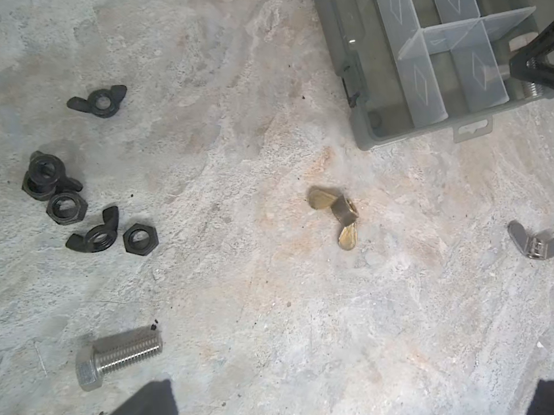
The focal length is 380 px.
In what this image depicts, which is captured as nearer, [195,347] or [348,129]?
[195,347]

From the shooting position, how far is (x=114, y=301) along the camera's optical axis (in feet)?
1.02

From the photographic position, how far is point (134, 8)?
330 millimetres

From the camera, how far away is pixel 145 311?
1.028 feet

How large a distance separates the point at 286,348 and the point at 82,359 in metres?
0.14

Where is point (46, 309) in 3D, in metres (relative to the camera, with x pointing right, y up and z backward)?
(-0.154, -0.064, -0.309)

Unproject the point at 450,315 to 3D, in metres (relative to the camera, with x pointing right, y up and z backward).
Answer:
(0.160, -0.094, -0.332)

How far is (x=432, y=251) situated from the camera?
0.34 meters

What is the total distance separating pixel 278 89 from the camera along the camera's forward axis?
0.34 m

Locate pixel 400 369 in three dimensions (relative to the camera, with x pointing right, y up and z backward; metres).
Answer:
(0.108, -0.132, -0.324)

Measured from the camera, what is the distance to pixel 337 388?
1.046 ft

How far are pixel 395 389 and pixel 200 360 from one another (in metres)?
0.16

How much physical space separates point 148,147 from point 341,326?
0.674 feet

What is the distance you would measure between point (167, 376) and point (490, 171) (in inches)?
12.88

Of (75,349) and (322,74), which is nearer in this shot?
(75,349)

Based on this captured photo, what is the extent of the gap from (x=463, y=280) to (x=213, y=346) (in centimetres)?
22.3

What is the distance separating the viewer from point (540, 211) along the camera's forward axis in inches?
13.76

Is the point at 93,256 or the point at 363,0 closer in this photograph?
the point at 93,256

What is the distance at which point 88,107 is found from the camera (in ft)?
1.02

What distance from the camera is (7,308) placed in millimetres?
307

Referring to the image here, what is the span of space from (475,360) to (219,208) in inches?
10.30
